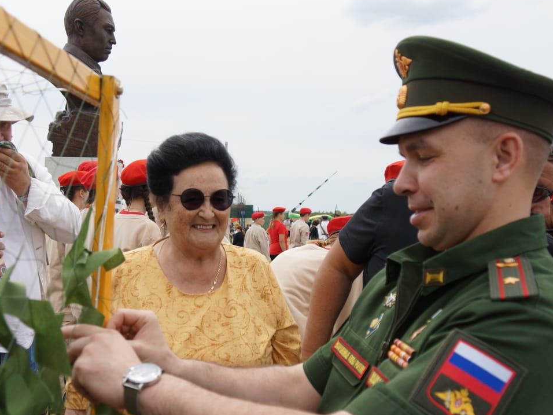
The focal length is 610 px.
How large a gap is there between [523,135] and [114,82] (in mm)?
1101

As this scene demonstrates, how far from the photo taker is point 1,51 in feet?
4.24

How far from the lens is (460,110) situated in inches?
60.2

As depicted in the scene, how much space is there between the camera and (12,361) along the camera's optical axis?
1190 mm

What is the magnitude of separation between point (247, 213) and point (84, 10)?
28.4 metres

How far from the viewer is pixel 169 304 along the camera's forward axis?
2454mm

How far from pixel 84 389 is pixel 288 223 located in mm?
22966

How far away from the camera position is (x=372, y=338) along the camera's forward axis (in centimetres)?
169

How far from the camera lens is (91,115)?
1.92 m

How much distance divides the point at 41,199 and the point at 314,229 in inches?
532

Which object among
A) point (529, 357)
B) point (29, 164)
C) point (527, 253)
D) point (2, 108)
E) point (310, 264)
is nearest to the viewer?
point (529, 357)

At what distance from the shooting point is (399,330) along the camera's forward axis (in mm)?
1605

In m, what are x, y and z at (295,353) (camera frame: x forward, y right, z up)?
(2.58, 0.08, -0.62)

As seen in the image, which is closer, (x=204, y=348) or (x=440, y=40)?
(x=440, y=40)

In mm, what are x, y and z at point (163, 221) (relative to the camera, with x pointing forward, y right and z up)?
(2767, -513, -64)

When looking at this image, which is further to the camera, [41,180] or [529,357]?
[41,180]

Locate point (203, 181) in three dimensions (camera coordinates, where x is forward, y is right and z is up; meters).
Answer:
(2.63, -0.31, 0.11)

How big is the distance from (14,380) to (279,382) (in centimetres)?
96

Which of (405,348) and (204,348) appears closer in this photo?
(405,348)

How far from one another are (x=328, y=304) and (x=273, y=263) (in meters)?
0.65

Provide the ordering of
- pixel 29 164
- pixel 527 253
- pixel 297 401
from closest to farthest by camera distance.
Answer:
pixel 527 253
pixel 297 401
pixel 29 164

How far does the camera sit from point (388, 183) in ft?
10.1

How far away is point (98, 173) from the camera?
168cm
